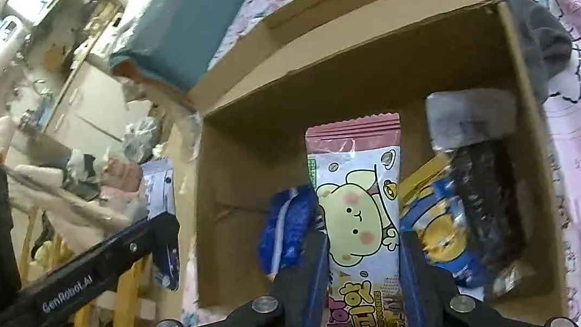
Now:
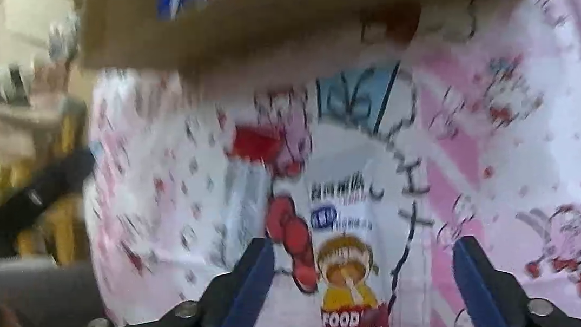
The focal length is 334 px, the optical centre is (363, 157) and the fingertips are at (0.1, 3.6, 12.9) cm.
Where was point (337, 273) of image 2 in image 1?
out of view
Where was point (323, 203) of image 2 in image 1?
out of view
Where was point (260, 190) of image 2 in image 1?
out of view
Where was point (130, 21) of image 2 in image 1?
[237, 271]
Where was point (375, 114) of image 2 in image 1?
out of view
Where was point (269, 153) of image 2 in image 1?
out of view
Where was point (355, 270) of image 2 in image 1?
out of view
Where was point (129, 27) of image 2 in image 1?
[237, 278]
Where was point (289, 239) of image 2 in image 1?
out of view
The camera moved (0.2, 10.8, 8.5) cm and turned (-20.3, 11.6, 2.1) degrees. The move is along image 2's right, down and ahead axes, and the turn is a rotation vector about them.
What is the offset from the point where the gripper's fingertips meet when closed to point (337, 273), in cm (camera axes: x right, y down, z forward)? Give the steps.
In image 1: out of view, so can't triangulate
Estimated depth ≈ 15.8 cm
Right of the camera ≈ -1.3 cm
Down from the camera ≈ 5.8 cm
From the fingertips = (right, down, depth) - fingertips = (-1.3, 5.8, 15.8) - (0.1, 3.6, 12.9) = (-1.4, 2.2, 2.9) cm
Between the fingers? no
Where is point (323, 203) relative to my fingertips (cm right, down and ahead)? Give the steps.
In image 1: out of view, so can't triangulate
Estimated depth ≈ 17.0 cm
Right of the camera = (x - centre x) × depth / focal length = (323 - 363) × 17.0 / 334 = -2.0 cm
Down from the camera = (y - centre y) × depth / focal length = (203 - 157) × 17.0 / 334 = 2.3 cm
From the fingertips = (right, down, depth) - fingertips = (-2.0, 2.3, 17.0) - (0.1, 3.6, 12.9) = (-2.1, -1.3, 4.1) cm
Between the fingers? no
